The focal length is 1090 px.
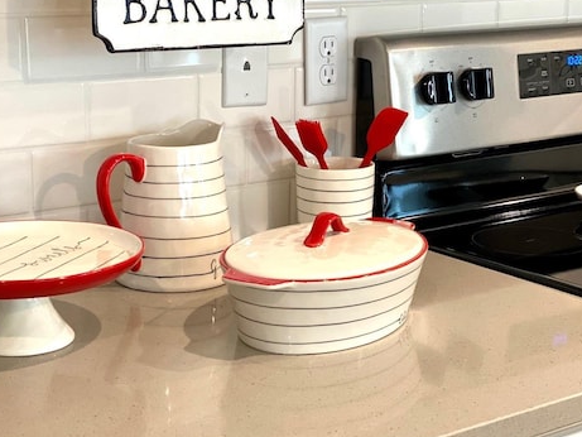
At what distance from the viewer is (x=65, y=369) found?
1.08m

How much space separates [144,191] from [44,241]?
0.15m

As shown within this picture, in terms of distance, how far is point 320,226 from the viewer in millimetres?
1183

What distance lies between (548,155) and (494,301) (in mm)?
558

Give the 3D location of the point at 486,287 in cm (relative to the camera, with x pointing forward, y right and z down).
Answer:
(133, 24, 8)

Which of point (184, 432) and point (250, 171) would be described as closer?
point (184, 432)

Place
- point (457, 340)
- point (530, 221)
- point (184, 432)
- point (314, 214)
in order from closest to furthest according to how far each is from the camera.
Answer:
point (184, 432) → point (457, 340) → point (314, 214) → point (530, 221)

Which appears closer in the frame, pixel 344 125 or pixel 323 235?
pixel 323 235

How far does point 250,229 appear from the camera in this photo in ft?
5.04

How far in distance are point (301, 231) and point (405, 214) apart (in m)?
0.40

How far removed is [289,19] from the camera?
4.66 feet

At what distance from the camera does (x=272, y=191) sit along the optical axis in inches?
61.0

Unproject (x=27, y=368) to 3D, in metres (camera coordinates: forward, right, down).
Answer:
(1.09, -0.26, 0.15)

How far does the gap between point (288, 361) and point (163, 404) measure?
16cm

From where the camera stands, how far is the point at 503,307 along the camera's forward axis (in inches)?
49.2

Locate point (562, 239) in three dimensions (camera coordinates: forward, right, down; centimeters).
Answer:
(157, 39, 3)

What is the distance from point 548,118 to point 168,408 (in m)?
0.96

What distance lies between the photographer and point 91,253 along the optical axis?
1.16m

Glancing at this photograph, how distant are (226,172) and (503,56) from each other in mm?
475

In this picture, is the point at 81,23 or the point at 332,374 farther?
the point at 81,23

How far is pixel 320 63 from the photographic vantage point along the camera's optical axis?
156cm

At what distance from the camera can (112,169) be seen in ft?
4.31

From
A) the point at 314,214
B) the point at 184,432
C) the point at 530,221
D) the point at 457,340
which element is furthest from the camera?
the point at 530,221
